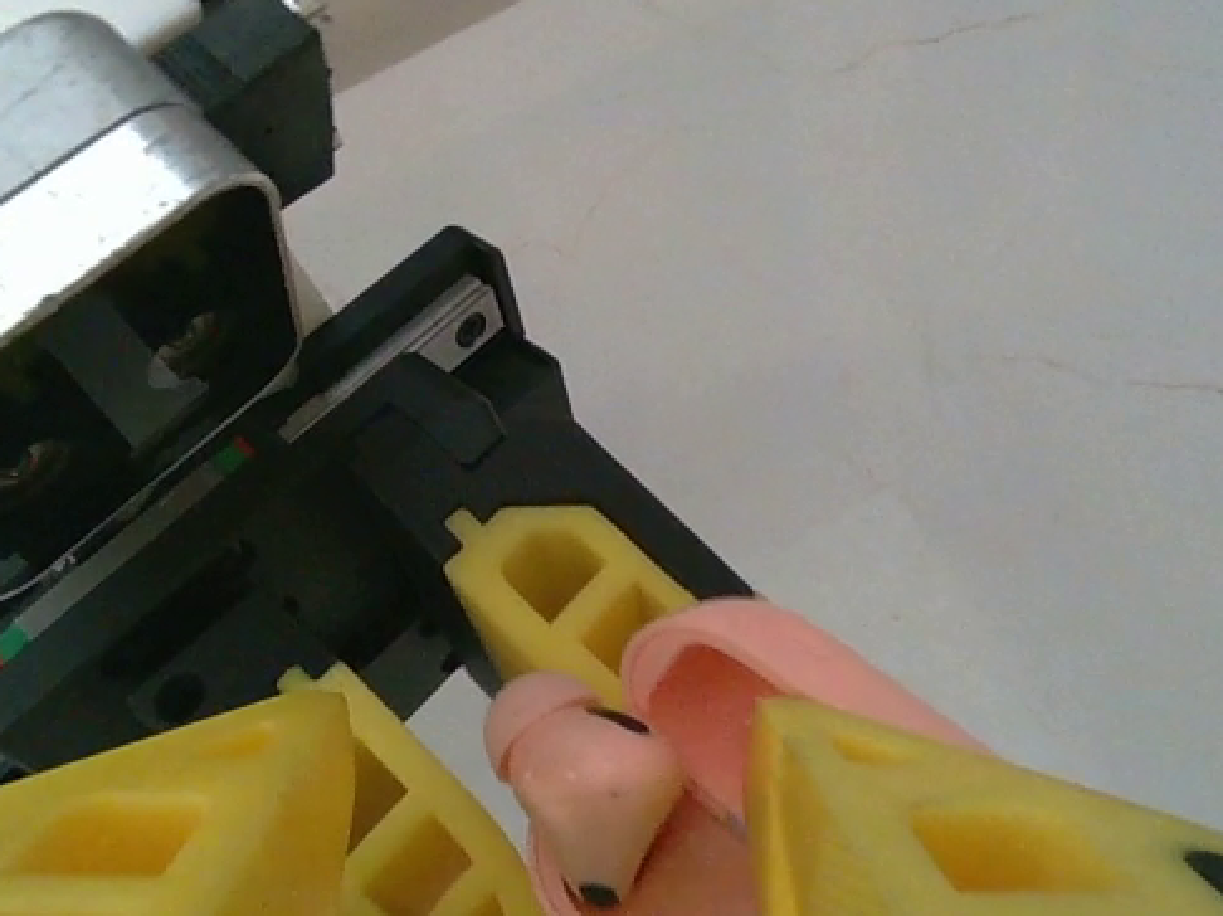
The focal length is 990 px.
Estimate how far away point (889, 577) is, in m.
0.31
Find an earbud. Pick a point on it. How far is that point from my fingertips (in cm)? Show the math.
Where the fingertips would meet: at (550, 741), depth ≈ 9.4 cm
Earbud: at (595, 776), depth ≈ 9.7 cm
Forward = object depth − fingertip depth = 9.7 − 9.4 = 0.3 cm
Right of the fingertips ≈ 0.4 cm
Down from the fingertips ≈ 0.4 cm
Total distance = √(forward² + right² + down²) = √(0.3² + 0.4² + 0.4²) = 0.6 cm
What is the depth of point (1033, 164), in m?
0.39
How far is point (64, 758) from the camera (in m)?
0.12
